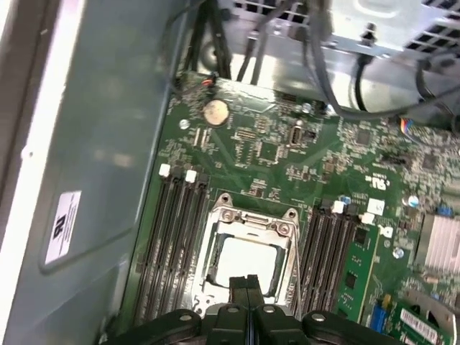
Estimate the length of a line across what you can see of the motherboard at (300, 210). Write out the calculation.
Real span ~ 25.1 cm
Edges: (145, 204), (455, 216)
Span in the image = sqrt((455 - 145)**2 + (216 - 204)**2) = 310 px
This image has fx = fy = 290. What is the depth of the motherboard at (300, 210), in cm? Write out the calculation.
Depth = focal length * real span / span in the image = 290 * 25.1 / 310 = 23.5 cm
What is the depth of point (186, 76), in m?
0.234
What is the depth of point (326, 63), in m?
0.249
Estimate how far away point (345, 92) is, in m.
0.248
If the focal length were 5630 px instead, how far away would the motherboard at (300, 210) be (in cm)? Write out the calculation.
Depth = focal length * real span / span in the image = 5630 * 25.1 / 310 = 455.8 cm
